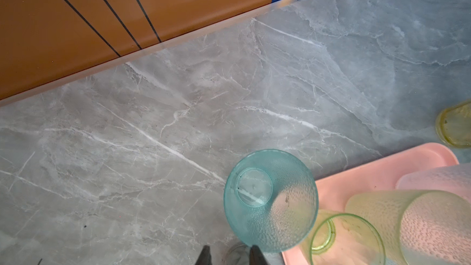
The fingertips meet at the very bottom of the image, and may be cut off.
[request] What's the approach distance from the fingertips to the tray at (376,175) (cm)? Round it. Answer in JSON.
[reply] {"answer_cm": 16}
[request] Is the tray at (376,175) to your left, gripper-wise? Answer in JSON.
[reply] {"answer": false}
